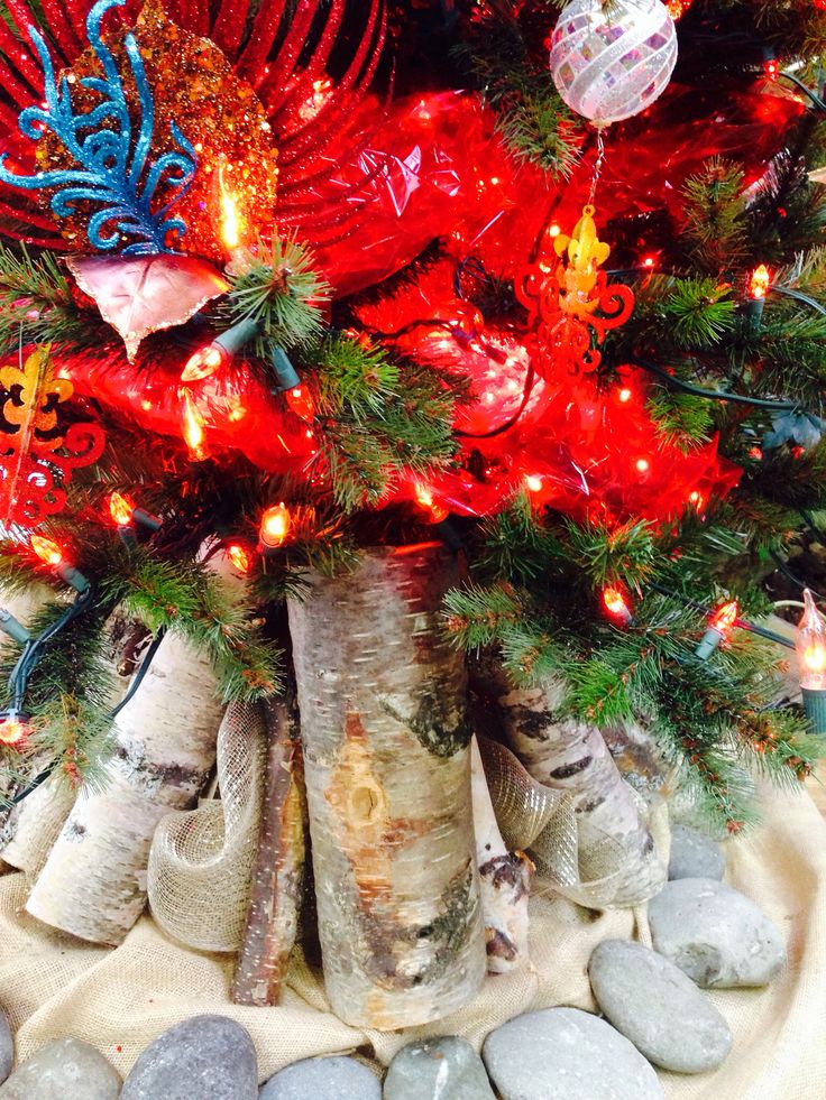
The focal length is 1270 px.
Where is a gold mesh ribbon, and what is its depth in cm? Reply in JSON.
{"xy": [213, 844], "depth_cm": 96.7}
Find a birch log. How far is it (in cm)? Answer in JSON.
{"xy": [387, 789], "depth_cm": 87.4}
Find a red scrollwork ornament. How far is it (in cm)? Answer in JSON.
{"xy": [572, 298], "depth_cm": 73.8}
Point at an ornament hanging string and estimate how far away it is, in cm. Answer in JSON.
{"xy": [597, 165], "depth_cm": 73.3}
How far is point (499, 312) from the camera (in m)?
0.822
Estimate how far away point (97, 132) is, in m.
0.660
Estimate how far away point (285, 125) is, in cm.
73.8
